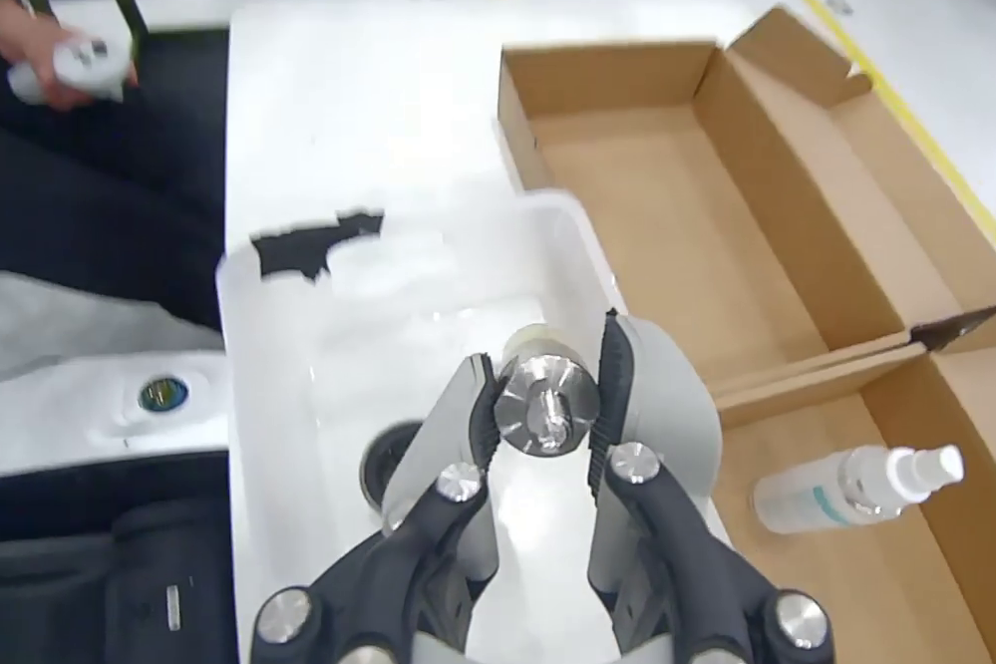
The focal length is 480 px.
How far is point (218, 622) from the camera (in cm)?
52.0
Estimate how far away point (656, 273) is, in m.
0.389
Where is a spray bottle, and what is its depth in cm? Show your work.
Pixel: (853, 482)
Endpoints: (850, 449), (867, 525)
Apparent span = sqrt((867 - 850)**2 + (525 - 449)**2) = 78 px
Real span ~ 4.0 cm
Distance from the camera = focal length * real span / apparent span = 480 * 4.0 / 78 = 24.6 cm
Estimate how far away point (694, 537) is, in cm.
7.7
